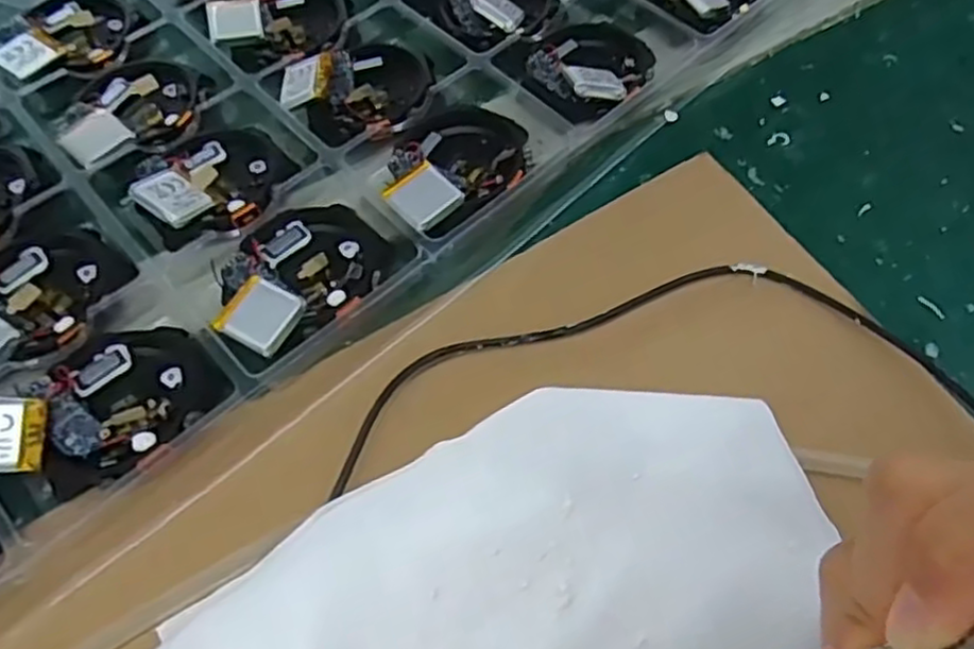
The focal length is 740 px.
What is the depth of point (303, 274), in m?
0.247
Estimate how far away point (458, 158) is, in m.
0.273
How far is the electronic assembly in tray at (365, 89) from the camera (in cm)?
29.7
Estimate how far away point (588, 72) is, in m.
0.292
